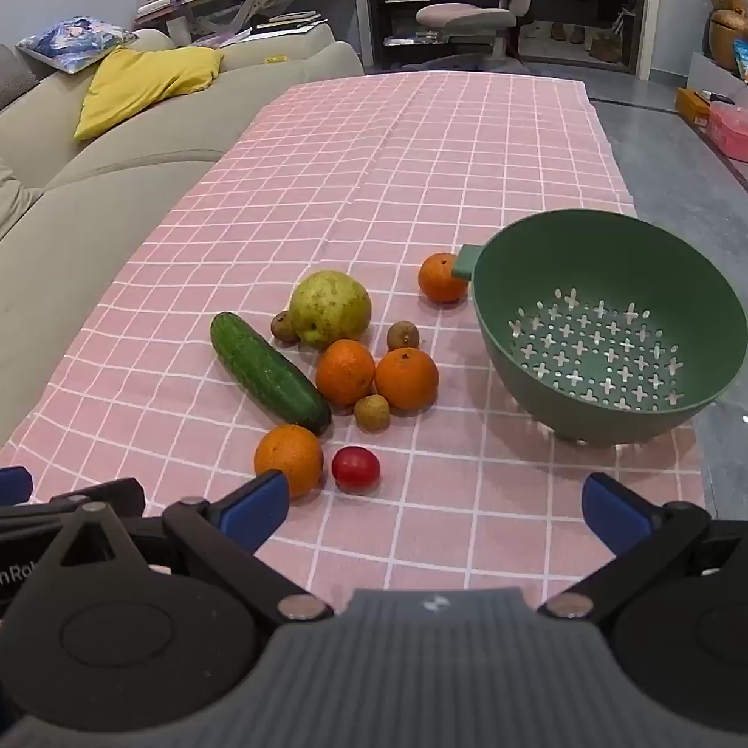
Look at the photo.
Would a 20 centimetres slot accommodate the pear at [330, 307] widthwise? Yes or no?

Yes.

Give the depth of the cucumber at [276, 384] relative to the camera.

30.7 centimetres.

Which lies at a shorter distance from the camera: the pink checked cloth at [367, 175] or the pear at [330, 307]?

The pear.

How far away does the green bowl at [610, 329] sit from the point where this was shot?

37.2 centimetres.

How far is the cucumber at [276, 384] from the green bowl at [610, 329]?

27.3 centimetres.

